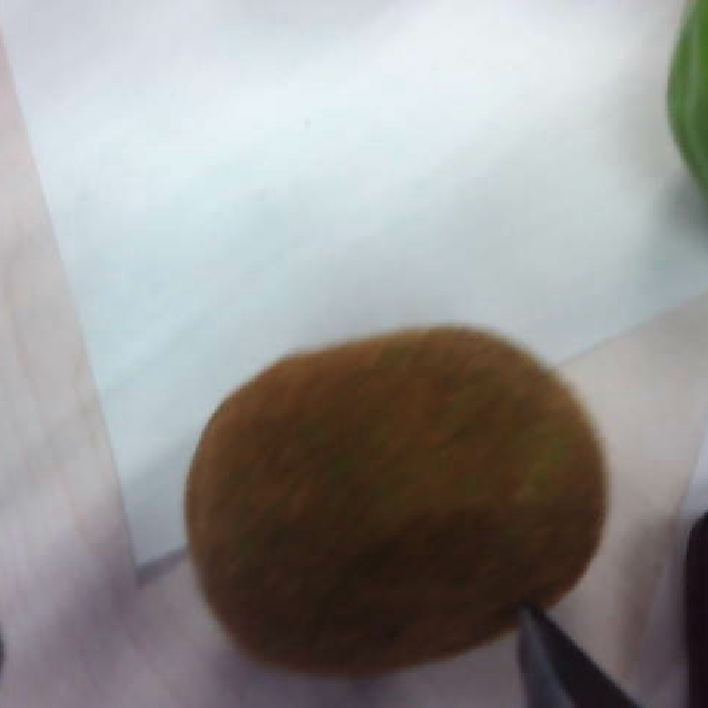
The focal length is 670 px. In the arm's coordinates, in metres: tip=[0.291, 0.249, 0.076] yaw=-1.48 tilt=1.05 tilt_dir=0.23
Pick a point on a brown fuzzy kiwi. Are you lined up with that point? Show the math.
Brown fuzzy kiwi: at (394, 487)
Going straight down, the gripper lands at: (261, 614)
Offset right in the picture ~ 0.020 m
Offset up in the picture ~ 0.014 m
Picture right, in the arm's axes = (cos(yaw), sin(yaw)) = (cos(-1.48), sin(-1.48)) = (0.091, -0.996)
Picture up, in the arm's axes = (-sin(yaw), cos(yaw)) = (0.996, 0.091)
Move = offset right * picture right + offset up * picture up = 0.020 * (0.091, -0.996) + 0.014 * (0.996, 0.091) = (0.016, -0.019) m
Target = tip + move = (0.291, 0.249) + (0.016, -0.019) = (0.307, 0.230) m
Length of the move = sqrt(0.016**2 + (-0.019)**2) = 0.025 m
Lined up (within 0.02 m)? 0.025 >= 0.02, so no
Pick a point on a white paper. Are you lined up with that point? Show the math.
White paper: at (276, 176)
Going straight down, the gripper lands at: (261, 614)
Offset right in the picture ~ -0.017 m, after correcting for the viewing angle (in raw pixels, the point is right of the landing spot)
Offset up in the picture ~ 0.123 m
Picture right, in the arm's axes = (cos(yaw), sin(yaw)) = (cos(-1.48), sin(-1.48)) = (0.091, -0.996)
Picture up, in the arm's axes = (-sin(yaw), cos(yaw)) = (0.996, 0.091)
Move = offset right * picture right + offset up * picture up = -0.017 * (0.091, -0.996) + 0.123 * (0.996, 0.091) = (0.121, 0.028) m
Target = tip + move = (0.291, 0.249) + (0.121, 0.028) = (0.412, 0.277) m
Length of the move = sqrt(0.121**2 + 0.028**2) = 0.124 m
Lined up (within 0.02 m)? 0.124 >= 0.02, so no
